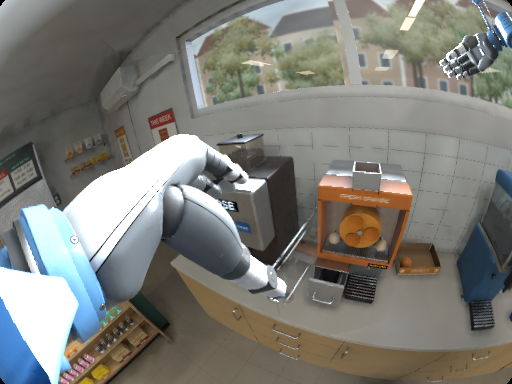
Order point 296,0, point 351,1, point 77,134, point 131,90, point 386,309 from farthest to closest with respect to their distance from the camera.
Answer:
1. point 77,134
2. point 296,0
3. point 351,1
4. point 131,90
5. point 386,309

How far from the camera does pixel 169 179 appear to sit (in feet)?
0.330

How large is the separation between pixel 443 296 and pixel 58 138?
460.7 cm

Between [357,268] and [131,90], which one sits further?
[131,90]

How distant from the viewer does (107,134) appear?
2.547 metres

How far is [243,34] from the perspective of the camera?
8.814ft

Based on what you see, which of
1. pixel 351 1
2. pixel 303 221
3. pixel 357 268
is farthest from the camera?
pixel 351 1

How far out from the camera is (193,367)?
110.6cm

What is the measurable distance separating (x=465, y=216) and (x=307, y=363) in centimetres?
153.1

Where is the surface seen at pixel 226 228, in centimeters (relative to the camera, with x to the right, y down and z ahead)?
(-1.8, 2.2, 11.5)

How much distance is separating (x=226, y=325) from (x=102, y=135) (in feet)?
11.581

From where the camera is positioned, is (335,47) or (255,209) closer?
(255,209)

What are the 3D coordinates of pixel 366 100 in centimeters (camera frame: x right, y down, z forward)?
(51.2, -42.4, 71.0)

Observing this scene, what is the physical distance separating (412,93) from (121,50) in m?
2.374

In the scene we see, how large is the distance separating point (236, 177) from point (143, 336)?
1.770 meters

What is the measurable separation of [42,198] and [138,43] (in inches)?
101.41

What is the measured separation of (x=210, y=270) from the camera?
4.79 inches

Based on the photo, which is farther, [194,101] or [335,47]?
[335,47]

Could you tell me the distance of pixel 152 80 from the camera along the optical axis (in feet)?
4.468

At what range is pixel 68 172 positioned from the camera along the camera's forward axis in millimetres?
2078

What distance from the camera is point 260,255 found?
3.402 feet

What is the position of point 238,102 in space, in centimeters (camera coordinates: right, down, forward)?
(-11.0, -56.4, 110.8)

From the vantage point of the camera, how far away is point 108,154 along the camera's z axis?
106.86 inches
